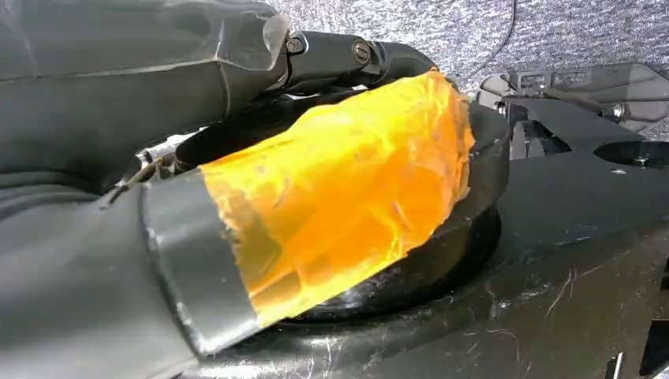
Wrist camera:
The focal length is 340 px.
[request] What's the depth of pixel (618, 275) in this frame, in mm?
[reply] 94
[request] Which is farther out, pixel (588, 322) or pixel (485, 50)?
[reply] pixel (485, 50)
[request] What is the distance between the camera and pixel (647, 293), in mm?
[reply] 103
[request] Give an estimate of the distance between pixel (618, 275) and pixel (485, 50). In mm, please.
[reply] 275
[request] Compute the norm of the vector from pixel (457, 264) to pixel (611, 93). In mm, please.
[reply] 283
